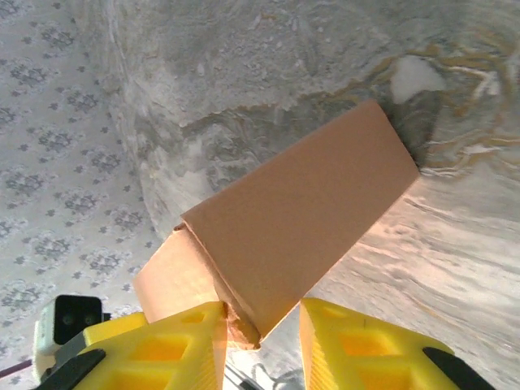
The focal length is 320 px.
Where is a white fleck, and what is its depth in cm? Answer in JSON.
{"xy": [414, 76], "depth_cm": 12.7}
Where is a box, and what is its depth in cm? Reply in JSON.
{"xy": [252, 248], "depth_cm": 9.0}
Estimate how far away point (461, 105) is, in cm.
11.7
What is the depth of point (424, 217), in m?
0.144
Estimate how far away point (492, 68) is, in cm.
10.6
